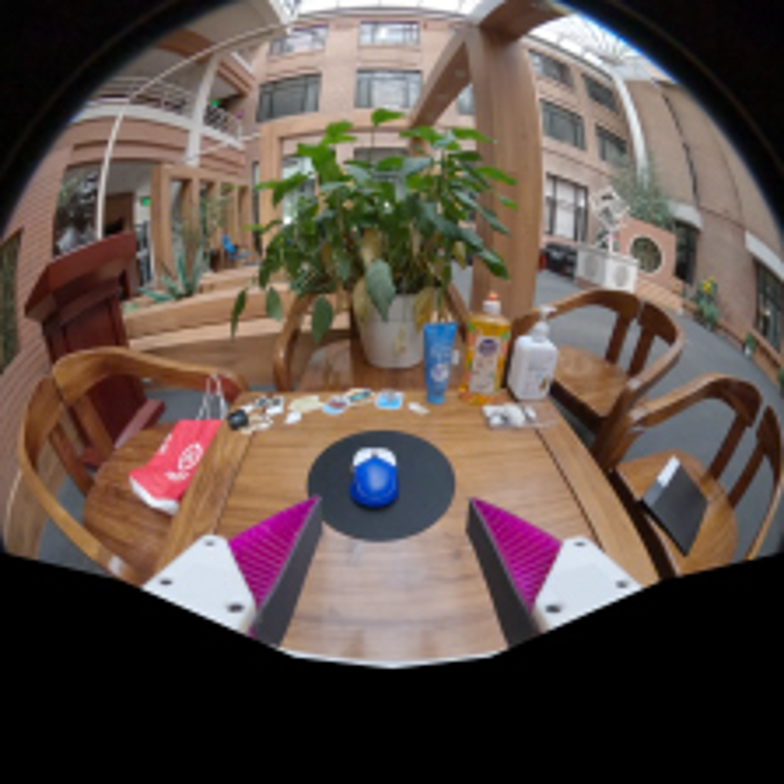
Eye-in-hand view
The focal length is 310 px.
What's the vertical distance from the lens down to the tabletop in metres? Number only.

0.336

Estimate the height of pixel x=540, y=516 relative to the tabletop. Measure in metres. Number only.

0.000

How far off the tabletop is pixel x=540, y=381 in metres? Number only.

0.050

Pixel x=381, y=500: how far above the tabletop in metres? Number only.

0.021

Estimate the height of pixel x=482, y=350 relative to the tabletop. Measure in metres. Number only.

0.114

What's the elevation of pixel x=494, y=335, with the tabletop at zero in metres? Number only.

0.146

